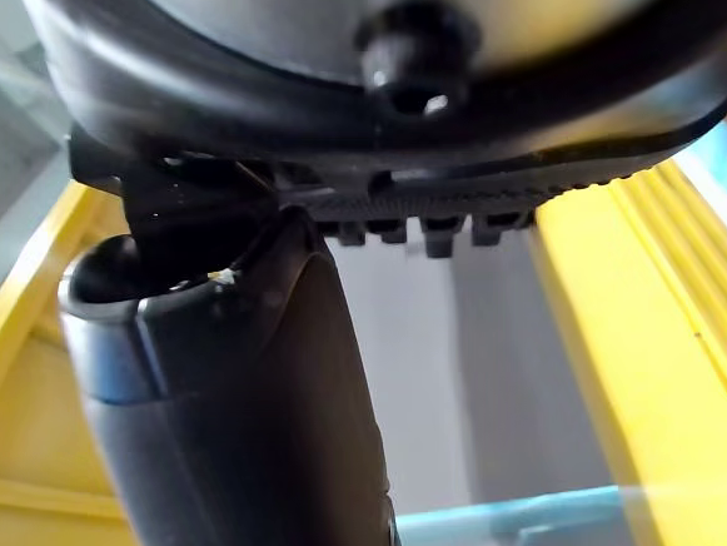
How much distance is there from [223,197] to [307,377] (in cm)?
3.5

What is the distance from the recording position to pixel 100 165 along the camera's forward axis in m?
0.07

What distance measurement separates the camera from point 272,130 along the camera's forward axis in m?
0.06

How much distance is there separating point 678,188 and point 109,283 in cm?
27.0

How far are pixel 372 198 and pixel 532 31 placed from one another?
0.126ft

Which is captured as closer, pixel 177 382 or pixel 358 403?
pixel 177 382

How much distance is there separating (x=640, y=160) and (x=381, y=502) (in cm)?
9.0

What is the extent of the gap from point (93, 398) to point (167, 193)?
0.04 metres

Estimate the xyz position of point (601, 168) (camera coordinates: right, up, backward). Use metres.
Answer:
(0.045, 0.020, -0.071)

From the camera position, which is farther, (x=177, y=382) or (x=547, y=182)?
(x=547, y=182)

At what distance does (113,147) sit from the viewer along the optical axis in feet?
0.21

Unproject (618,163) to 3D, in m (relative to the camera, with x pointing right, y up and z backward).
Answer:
(0.048, 0.020, -0.070)

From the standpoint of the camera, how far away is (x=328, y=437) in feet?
0.21

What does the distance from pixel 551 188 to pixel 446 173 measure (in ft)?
0.08

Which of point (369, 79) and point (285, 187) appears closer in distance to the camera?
point (369, 79)

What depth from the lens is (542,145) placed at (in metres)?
0.06

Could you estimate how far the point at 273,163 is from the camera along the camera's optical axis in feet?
0.22

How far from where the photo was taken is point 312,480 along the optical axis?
0.06 metres

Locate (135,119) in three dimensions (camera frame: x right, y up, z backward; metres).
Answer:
(-0.034, 0.023, -0.058)

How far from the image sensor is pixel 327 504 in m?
0.07

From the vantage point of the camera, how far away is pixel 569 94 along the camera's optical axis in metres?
0.06
